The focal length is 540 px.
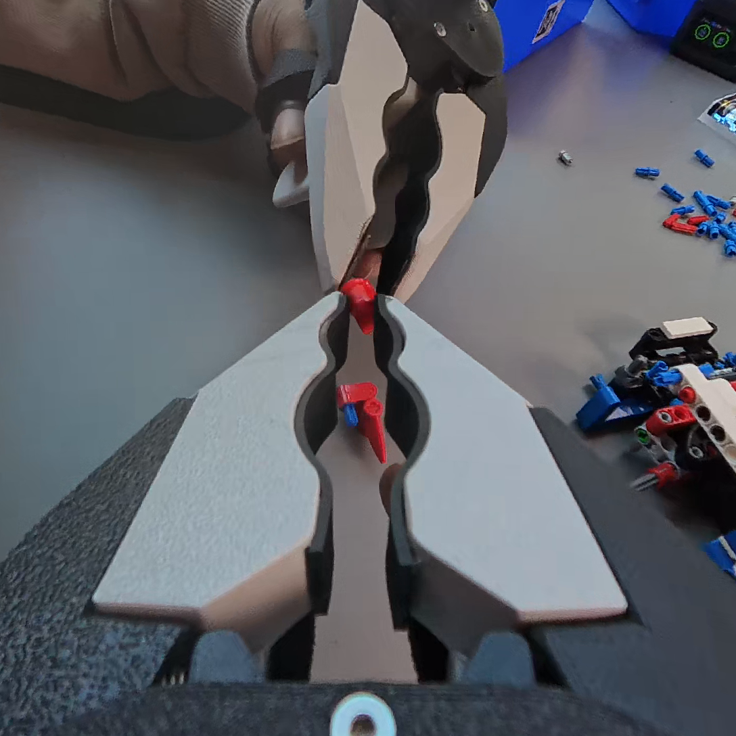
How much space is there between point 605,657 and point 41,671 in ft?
0.198

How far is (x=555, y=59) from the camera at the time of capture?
1.530ft

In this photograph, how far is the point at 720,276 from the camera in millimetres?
317

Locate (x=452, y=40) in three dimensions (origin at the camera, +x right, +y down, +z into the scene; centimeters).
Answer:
(3.3, -12.5, 20.3)

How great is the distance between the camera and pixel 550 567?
2.72 inches

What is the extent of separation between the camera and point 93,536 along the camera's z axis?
0.238 ft

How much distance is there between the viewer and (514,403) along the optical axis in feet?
0.314

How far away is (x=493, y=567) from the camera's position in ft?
0.226

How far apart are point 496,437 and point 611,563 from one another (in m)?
0.025

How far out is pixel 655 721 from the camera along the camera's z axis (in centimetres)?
5.5

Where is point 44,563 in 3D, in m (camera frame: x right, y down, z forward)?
(-0.040, 0.024, 0.069)

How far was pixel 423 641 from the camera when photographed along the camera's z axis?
17.3 centimetres

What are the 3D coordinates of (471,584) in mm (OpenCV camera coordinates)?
(13, 26, 67)

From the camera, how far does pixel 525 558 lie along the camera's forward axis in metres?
0.070
